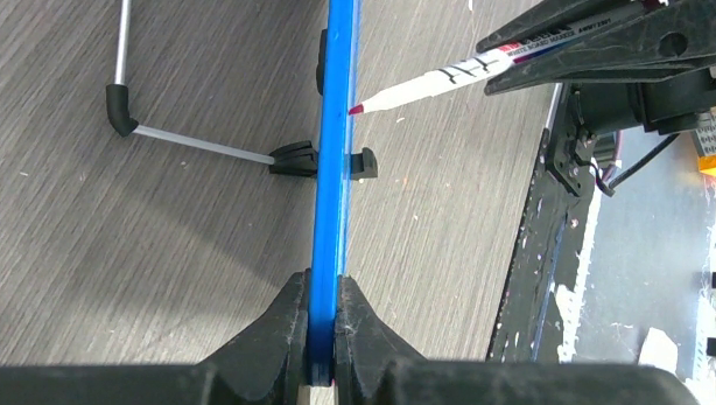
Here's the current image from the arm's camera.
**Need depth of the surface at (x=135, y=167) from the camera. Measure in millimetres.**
approximately 260 mm

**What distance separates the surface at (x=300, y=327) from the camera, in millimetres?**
approximately 99 mm

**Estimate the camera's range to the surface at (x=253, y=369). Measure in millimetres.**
approximately 76 mm

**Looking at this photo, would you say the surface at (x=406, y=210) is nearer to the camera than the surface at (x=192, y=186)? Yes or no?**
no

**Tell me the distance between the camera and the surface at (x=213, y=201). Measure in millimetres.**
approximately 287 mm

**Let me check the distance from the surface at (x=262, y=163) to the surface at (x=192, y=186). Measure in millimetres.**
approximately 49 mm

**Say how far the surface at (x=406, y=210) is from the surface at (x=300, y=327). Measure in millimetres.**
approximately 297 mm

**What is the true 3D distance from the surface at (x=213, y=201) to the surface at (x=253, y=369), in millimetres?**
approximately 223 mm

